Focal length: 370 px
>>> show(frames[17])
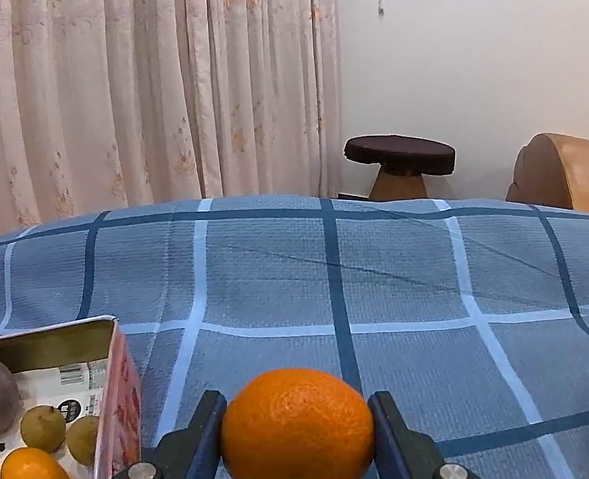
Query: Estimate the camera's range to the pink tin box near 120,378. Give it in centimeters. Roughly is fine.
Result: 17
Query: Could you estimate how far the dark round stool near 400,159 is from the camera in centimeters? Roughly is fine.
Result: 190
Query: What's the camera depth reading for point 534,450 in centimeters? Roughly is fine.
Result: 15
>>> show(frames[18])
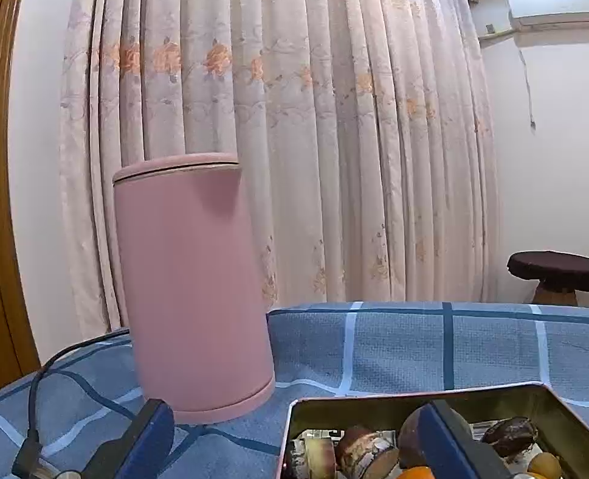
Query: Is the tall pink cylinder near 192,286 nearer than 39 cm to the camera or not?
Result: yes
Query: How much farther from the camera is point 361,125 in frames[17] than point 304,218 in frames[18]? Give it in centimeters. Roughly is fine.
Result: 122
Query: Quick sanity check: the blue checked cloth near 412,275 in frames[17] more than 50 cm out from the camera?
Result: no
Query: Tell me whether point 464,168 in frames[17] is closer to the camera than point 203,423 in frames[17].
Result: no
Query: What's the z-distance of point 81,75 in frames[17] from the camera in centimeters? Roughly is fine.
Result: 95
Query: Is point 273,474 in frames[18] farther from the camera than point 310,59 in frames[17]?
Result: no
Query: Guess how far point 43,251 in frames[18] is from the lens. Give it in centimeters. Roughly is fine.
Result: 82
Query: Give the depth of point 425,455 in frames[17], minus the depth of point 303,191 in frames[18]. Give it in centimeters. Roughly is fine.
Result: -118
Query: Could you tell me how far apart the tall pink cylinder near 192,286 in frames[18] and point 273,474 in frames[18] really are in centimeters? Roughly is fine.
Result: 16
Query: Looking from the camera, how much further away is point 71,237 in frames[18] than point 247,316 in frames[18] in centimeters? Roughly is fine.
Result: 43
